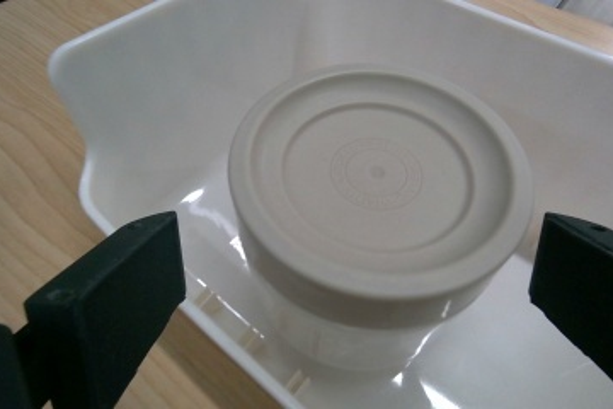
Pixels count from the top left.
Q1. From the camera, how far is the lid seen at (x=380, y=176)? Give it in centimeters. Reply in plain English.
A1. The depth of the lid seen at (x=380, y=176) is 10 centimeters.

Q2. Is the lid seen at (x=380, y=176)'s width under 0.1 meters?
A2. yes

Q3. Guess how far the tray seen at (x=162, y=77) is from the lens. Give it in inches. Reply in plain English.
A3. Relative to the camera, the tray seen at (x=162, y=77) sits at a depth of 6 inches.

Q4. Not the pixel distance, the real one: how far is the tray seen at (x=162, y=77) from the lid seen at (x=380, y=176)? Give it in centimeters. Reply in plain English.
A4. The direct distance between the tray seen at (x=162, y=77) and the lid seen at (x=380, y=176) works out to 11 centimeters.

